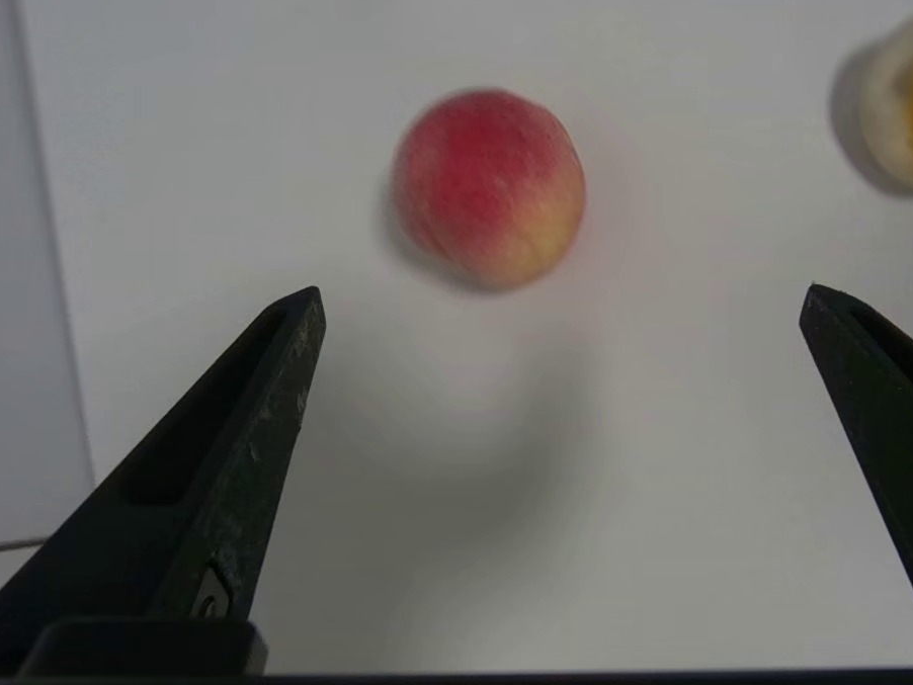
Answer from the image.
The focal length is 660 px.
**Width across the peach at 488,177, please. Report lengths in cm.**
Looks like 7.0 centimeters.

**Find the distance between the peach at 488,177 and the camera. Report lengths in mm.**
It's about 216 millimeters away.

